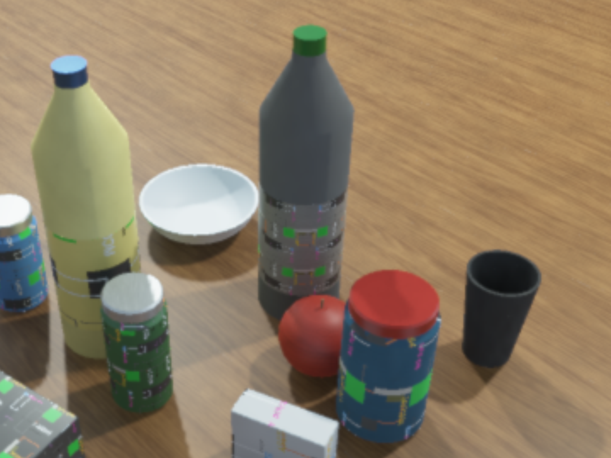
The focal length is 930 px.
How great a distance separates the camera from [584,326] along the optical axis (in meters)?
1.001

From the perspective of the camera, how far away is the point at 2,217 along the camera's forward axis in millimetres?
916

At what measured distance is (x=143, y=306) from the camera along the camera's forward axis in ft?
2.625

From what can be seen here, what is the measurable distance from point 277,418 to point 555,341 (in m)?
0.337

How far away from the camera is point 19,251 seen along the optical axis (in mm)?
927

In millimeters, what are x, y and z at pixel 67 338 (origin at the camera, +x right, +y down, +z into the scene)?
(-245, 113, 935)

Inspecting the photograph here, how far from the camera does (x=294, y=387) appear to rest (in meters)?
0.913

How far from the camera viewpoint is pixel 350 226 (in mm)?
1121

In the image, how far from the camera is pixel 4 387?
698mm

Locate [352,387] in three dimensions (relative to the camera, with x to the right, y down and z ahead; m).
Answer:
(0.040, 0.141, 0.832)

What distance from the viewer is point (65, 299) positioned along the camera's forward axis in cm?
89.2
